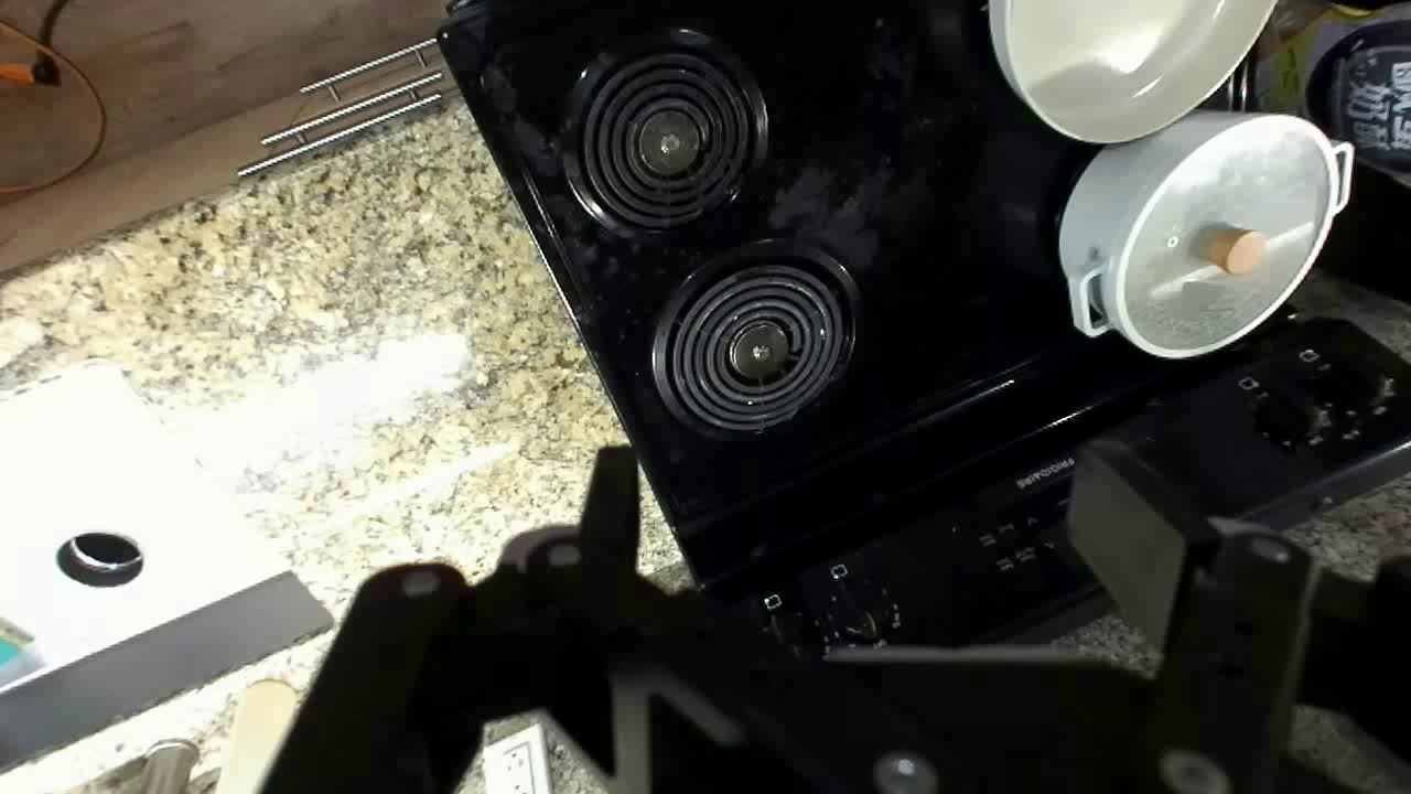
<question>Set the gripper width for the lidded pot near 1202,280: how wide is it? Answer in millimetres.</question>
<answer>Around 257mm</answer>
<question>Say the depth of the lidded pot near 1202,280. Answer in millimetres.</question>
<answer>Around 834mm</answer>
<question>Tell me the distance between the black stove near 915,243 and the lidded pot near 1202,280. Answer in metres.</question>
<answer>Around 0.296m</answer>
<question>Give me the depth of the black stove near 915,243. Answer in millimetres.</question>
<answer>Around 842mm</answer>
